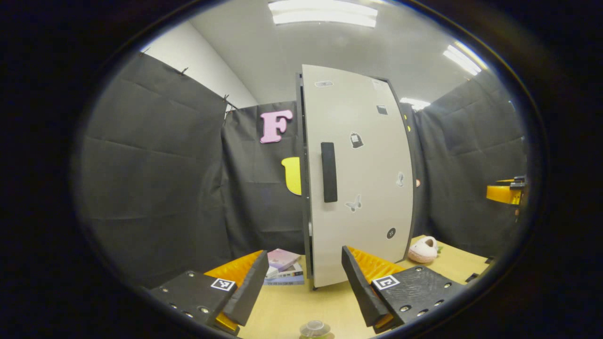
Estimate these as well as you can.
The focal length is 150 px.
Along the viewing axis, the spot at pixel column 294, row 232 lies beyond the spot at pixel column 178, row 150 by 30.6 cm.
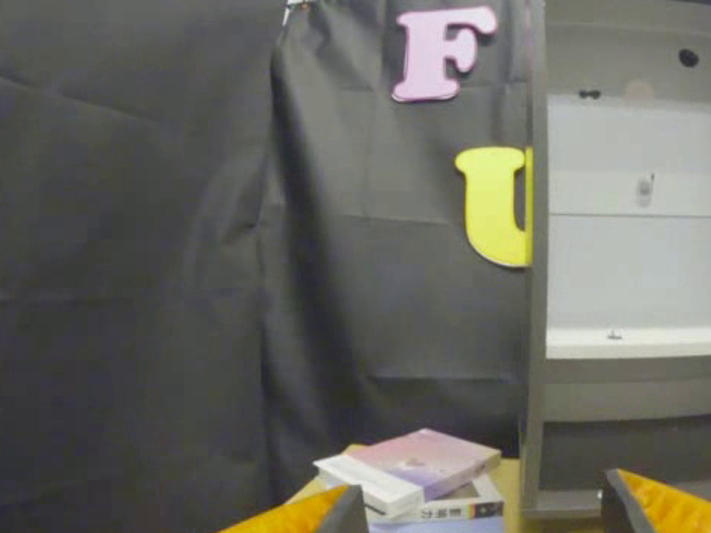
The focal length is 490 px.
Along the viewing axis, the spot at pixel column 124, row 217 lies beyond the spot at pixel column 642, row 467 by 45.3 cm.
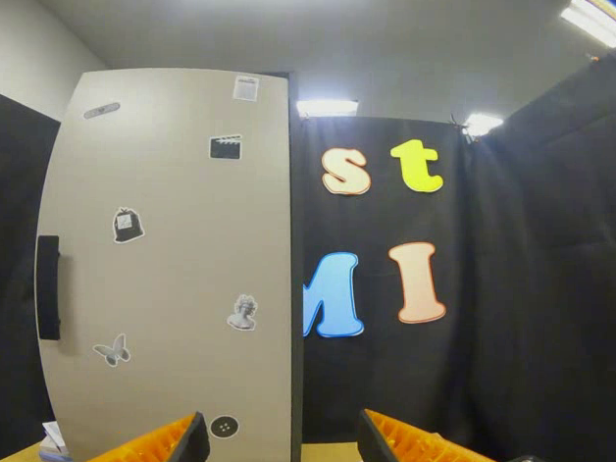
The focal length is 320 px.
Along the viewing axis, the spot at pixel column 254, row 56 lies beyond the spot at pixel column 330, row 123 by 97.9 cm.
